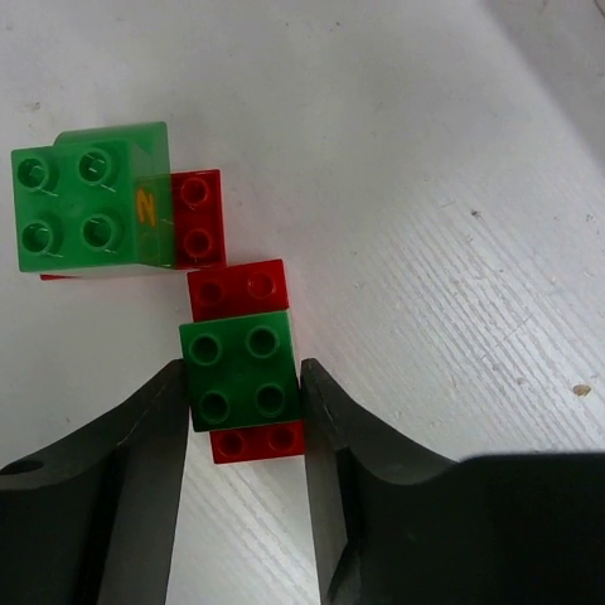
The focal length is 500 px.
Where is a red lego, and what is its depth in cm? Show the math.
Position in the image: (251, 289)
Endpoints: (191, 297), (285, 283)
Apparent span = √((285 - 191)² + (297 - 283)²) = 95 px
True span ≈ 3.0 cm
Depth = focal length × true span / apparent span = 500 × 3.0 / 95 = 15.8 cm
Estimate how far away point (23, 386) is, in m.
0.186
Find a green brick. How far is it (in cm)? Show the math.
Position in the image: (240, 358)
Endpoints: (233, 318), (248, 424)
Apparent span = √((248 - 233)² + (424 - 318)²) = 107 px
True span ≈ 3.0 cm
Depth = focal length × true span / apparent span = 500 × 3.0 / 107 = 14.0 cm
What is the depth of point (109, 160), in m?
0.120
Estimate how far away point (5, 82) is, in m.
0.183
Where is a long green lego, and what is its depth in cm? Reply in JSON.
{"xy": [91, 192], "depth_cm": 12.3}
